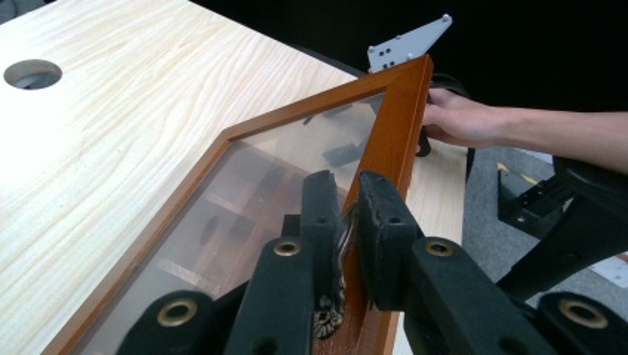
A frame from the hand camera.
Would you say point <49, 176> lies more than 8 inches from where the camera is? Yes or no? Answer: Yes
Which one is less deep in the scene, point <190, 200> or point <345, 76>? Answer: Point <190, 200>
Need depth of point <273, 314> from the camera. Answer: 2.1 inches
